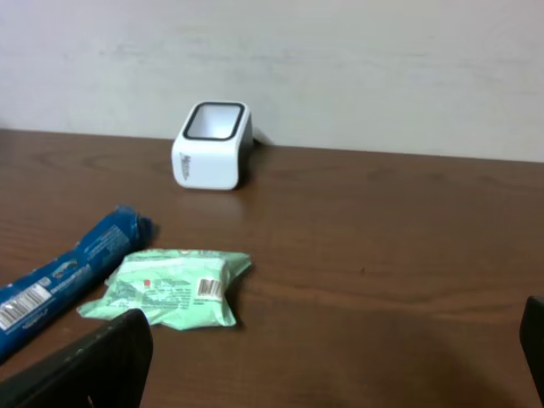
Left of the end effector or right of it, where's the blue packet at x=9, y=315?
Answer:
left
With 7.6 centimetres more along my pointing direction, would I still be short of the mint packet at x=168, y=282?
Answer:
yes
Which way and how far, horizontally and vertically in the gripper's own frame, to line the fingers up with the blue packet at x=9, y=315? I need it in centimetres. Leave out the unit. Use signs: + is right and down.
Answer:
(-24.0, 12.0)
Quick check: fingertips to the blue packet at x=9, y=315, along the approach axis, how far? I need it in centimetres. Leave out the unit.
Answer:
14.1
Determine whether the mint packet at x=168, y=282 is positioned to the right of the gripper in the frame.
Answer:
no
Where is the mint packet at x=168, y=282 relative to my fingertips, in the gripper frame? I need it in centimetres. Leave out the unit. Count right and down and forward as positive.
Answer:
(-13.2, 11.3, 17.3)
